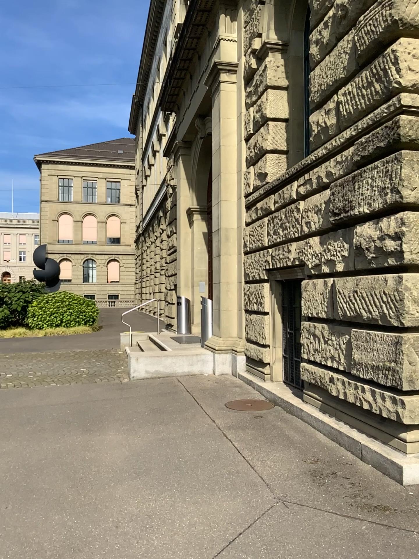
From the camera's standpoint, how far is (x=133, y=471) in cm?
381

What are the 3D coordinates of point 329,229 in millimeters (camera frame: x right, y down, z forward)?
(1294, -472, 4996)

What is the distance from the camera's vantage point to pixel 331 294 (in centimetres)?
491

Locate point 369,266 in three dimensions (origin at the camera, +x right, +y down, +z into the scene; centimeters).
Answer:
(148, -6, 430)

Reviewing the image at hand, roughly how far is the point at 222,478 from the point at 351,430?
144cm

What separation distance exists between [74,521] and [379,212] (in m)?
3.43

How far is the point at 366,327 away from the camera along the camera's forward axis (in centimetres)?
427

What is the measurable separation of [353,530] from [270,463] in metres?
1.10

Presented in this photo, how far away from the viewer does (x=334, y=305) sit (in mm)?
4867

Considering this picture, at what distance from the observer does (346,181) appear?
468 centimetres

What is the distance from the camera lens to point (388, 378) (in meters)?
3.97

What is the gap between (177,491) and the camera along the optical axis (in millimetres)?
3508

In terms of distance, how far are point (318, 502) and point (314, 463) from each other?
2.11ft

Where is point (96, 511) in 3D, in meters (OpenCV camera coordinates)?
(-0.77, 1.63, 3.20)

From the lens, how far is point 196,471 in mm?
3840

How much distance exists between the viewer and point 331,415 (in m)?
4.87
